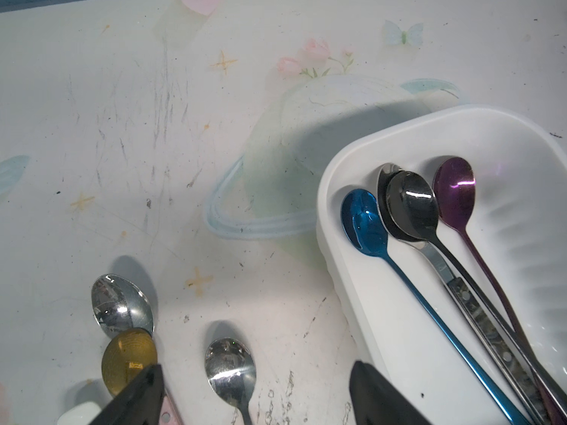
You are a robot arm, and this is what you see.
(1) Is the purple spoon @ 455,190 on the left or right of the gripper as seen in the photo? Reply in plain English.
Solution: Relative to the gripper, the purple spoon @ 455,190 is on the right.
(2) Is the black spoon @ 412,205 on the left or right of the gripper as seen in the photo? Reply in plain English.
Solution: Relative to the gripper, the black spoon @ 412,205 is on the right.
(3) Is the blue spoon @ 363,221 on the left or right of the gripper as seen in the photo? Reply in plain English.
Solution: Relative to the gripper, the blue spoon @ 363,221 is on the right.
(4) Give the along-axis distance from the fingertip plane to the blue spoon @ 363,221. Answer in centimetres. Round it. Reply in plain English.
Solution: Counting only the direction the gripper points, the blue spoon @ 363,221 is ahead of the jaw tips by 11 centimetres.
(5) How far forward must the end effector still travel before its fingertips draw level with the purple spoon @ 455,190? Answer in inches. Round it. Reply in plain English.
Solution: The approach-axis offset between the TCP and the purple spoon @ 455,190 is 5 inches.
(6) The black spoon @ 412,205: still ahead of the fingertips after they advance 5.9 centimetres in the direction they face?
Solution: Yes
